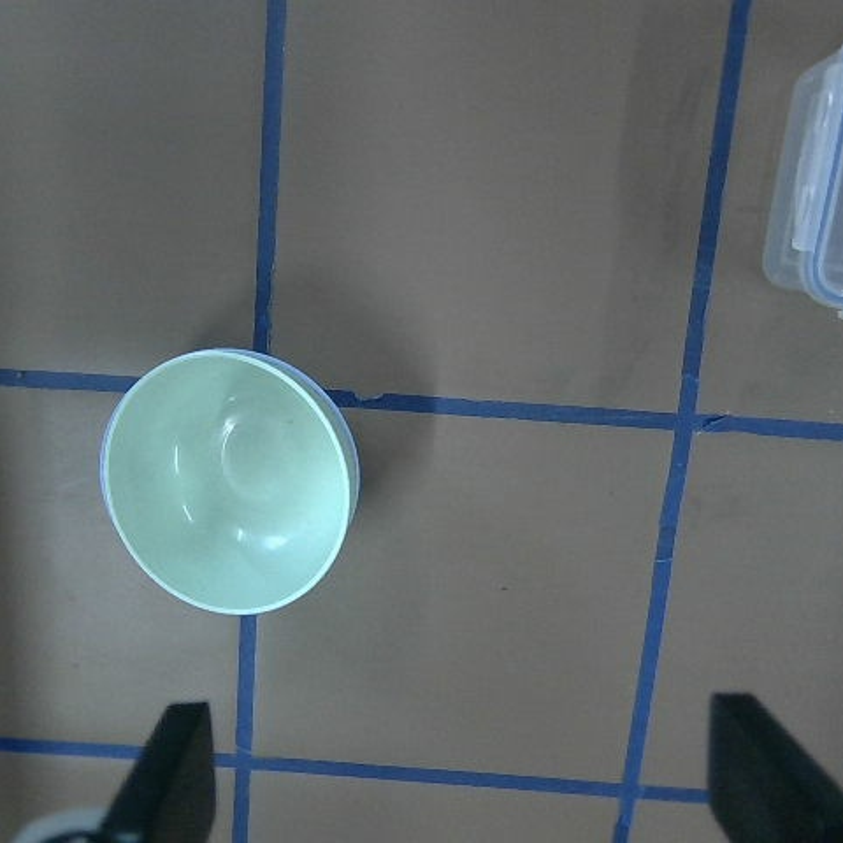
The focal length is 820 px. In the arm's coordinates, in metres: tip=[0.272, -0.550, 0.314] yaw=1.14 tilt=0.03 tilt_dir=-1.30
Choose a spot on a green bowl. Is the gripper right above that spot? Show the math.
Green bowl: pixel (229, 469)
Where the gripper would land: (430, 448)
Error right in the picture ≈ -0.117 m
Error up in the picture ≈ -0.009 m
Picture right, in the arm's axes = (cos(yaw), sin(yaw)) = (cos(1.14), sin(1.14)) = (0.418, 0.909)
Picture up, in the arm's axes = (-sin(yaw), cos(yaw)) = (-0.909, 0.418)
Move = error right × picture right + error up × picture up = -0.117 × (0.418, 0.909) + (-0.009) × (-0.909, 0.418) = (-0.041, -0.110) m
New position = tip + move = (0.272, -0.550) + (-0.041, -0.110) = (0.231, -0.660) m
Distance to move = √((-0.041)² + (-0.110)²) = 0.117 m
Lined up (within 0.02 m)? 0.117 ≥ 0.02, so no
